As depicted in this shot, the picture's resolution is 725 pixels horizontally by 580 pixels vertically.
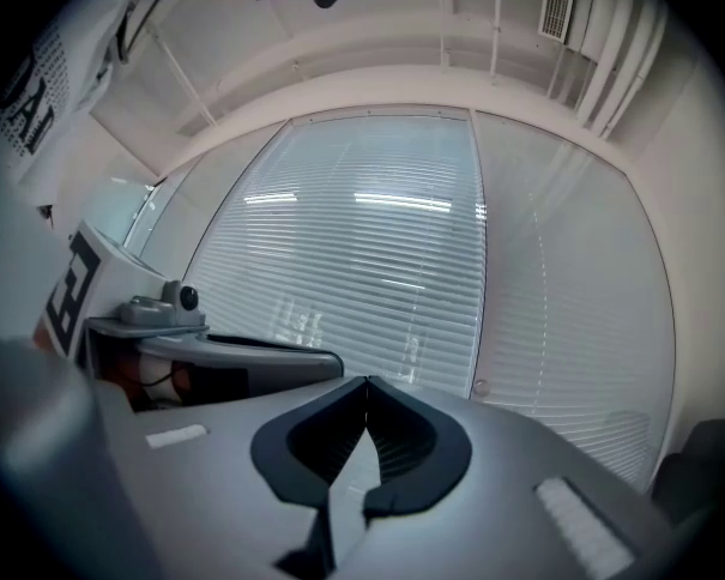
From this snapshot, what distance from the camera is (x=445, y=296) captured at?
36.8 centimetres

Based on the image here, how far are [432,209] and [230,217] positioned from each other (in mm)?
650

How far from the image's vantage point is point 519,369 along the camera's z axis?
29.7 centimetres

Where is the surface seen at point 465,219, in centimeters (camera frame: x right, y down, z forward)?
(26.3, -18.0, 40.6)

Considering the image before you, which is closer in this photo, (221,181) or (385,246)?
(385,246)

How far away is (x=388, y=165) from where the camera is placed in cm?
48.8

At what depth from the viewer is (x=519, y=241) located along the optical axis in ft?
1.196

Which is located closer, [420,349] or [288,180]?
[420,349]

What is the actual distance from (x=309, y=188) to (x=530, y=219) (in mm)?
650

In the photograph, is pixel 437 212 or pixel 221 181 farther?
pixel 221 181

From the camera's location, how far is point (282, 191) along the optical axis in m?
0.514

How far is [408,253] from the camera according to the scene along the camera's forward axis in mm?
404

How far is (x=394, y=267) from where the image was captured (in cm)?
40.0

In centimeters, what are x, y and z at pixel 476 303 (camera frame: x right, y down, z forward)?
(24.7, 3.1, 35.2)

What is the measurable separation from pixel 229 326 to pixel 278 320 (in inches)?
6.03

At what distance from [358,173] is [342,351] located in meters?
0.502

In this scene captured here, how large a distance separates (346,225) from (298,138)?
1.759 feet

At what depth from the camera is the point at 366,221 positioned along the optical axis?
1.444ft

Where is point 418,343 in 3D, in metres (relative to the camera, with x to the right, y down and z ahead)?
(0.115, 0.110, 0.353)

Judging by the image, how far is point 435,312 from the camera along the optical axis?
363 millimetres

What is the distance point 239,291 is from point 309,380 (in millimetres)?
453
